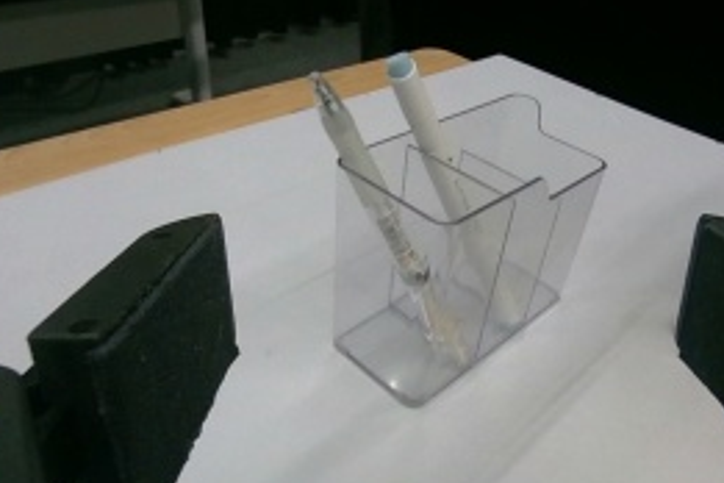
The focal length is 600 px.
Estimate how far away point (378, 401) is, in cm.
27.7
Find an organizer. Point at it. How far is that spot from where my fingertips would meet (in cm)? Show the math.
Where the fingertips would meet: pixel (467, 288), depth ~ 11.2 cm
Organizer: pixel (428, 317), depth ~ 24.7 cm
Ahead = object depth - fingertip depth = 24.7 - 11.2 = 13.5 cm
Right of the fingertips ~ -0.4 cm
Down from the fingertips ~ 1.4 cm
Straight-line distance = sqrt(ahead**2 + right**2 + down**2) = sqrt(13.5**2 + (-0.4)**2 + 1.4**2) = 13.6 cm
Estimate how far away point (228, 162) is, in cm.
43.0
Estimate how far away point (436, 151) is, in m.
0.264
